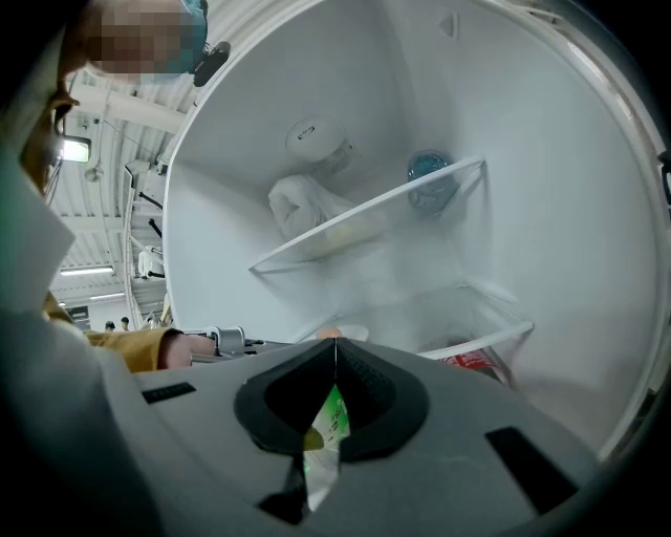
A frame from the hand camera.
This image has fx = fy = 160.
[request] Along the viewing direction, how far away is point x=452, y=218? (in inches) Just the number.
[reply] 11.5
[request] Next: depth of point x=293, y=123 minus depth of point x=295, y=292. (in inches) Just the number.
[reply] -6.8
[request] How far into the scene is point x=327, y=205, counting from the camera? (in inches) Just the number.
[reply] 15.0
